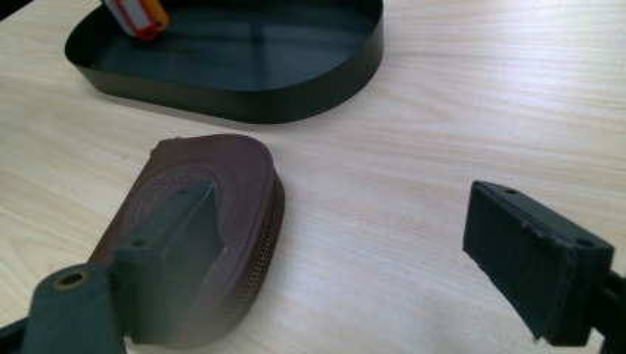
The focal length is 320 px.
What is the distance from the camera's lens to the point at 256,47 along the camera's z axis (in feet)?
0.903

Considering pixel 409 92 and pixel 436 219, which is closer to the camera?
pixel 436 219

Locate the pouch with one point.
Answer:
(214,177)

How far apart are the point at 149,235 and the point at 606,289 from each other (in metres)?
0.093

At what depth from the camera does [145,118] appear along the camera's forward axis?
250mm

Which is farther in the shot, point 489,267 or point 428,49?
point 428,49

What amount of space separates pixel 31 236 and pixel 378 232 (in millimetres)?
215

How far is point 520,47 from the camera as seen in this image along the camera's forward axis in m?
0.218

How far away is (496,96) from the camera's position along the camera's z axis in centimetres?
19.8

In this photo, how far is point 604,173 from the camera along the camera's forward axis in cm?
15.7

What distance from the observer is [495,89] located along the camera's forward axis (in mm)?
201

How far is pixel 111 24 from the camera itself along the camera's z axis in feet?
1.100

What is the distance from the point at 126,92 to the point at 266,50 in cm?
12.0

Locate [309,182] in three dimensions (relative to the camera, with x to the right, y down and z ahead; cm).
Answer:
(-0.2, 0.3, 18.7)

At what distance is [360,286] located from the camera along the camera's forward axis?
14.7 centimetres

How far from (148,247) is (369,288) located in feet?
0.355

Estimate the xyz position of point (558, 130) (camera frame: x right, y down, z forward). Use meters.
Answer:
(0.136, -0.025, 0.176)

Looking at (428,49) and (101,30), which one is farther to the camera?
(101,30)
